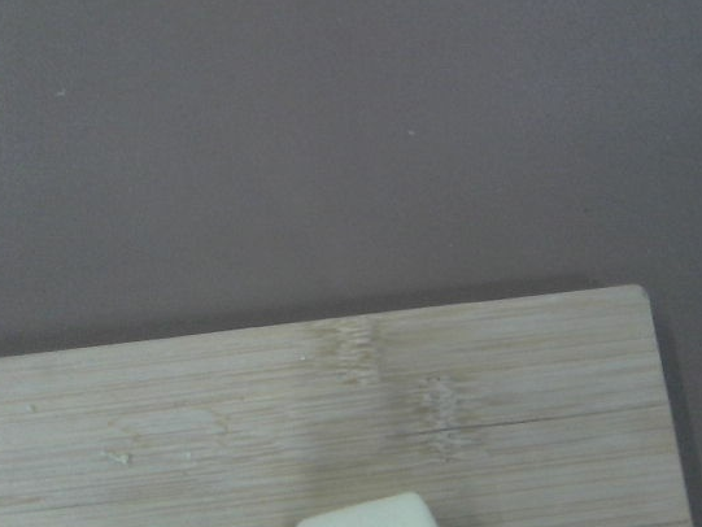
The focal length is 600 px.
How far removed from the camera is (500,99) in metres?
0.199

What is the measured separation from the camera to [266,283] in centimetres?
18.9

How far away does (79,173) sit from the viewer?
196mm

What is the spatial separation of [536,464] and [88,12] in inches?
7.94

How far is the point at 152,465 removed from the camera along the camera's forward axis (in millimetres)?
163

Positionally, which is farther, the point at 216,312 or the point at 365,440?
the point at 216,312

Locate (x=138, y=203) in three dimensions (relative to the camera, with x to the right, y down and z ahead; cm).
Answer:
(-6.8, -1.9, 19.4)

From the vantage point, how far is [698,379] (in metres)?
0.182

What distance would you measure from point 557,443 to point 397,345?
5.0 cm

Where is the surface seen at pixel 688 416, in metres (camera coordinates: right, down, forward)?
(0.102, 0.046, 0.180)

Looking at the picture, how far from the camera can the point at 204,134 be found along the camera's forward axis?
0.198 m

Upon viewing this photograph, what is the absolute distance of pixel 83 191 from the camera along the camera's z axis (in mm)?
195

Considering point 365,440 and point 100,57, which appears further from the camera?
point 100,57

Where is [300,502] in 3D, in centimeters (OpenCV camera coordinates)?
(-1.4, 6.4, 16.1)

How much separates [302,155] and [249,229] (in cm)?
3.0

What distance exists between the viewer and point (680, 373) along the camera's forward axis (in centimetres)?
18.2

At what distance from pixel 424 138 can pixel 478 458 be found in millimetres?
100

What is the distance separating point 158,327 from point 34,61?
10.0 cm

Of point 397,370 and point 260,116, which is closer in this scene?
point 397,370

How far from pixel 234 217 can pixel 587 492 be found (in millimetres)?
130

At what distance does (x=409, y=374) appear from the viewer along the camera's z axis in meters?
0.166
